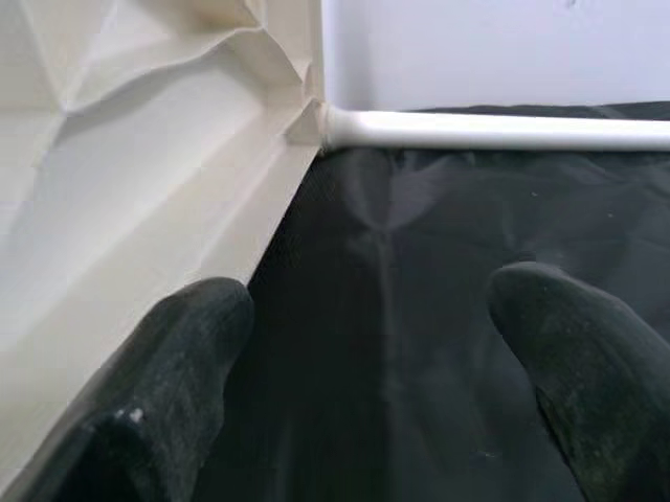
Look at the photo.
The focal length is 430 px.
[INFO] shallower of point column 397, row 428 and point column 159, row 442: point column 159, row 442
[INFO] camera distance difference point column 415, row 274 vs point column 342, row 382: 3.5 inches
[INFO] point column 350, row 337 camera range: 10.2 inches
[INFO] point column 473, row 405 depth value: 8.4 inches
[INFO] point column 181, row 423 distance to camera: 2.6 inches
